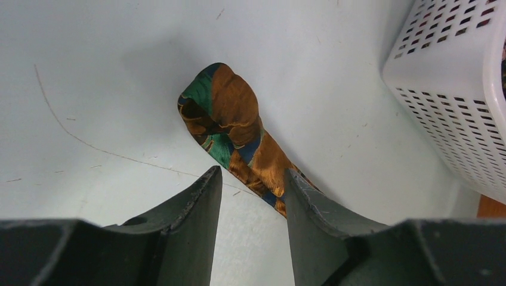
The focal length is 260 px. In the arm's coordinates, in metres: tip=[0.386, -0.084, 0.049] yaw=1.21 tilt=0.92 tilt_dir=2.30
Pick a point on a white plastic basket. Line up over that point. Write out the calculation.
White plastic basket: pixel (441, 71)
Going straight down, the gripper lands at: (227, 165)
Gap right in the image ≈ 0.156 m
Gap up in the image ≈ 0.070 m
Image right, in the arm's axes = (cos(yaw), sin(yaw)) = (cos(1.21), sin(1.21)) = (0.353, 0.936)
Image up, in the arm's axes = (-sin(yaw), cos(yaw)) = (-0.936, 0.353)
Move = gap right * image right + gap up * image up = 0.156 * (0.353, 0.936) + 0.070 * (-0.936, 0.353) = (-0.010, 0.171) m
Target = tip + move = (0.386, -0.084) + (-0.010, 0.171) = (0.376, 0.087) m
Length of the move = sqrt((-0.010)^2 + 0.171^2) = 0.171 m
Lined up before the move (within 0.02 m)? 0.171 >= 0.02, so no
